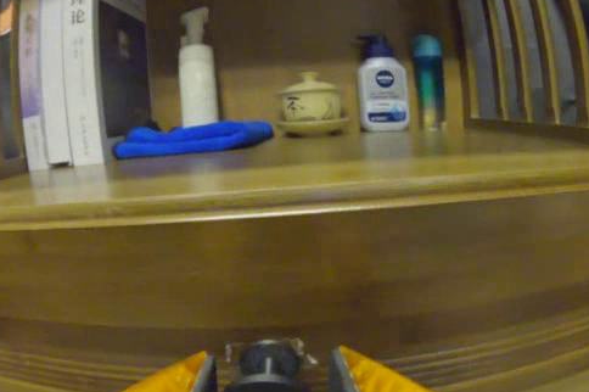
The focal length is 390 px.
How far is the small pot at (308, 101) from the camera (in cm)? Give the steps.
Physical size ≈ 6.8 cm
Edge pixels: (280, 98), (341, 94)
Size in pixels = sqrt((341 - 280)^2 + (98 - 94)^2) = 61 px
Distance = focal length * physical size / size in pixels = 390 * 6.8 / 61 = 43.5 cm
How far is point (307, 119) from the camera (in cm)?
42.2
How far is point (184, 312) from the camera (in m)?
0.161
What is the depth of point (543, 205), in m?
0.145
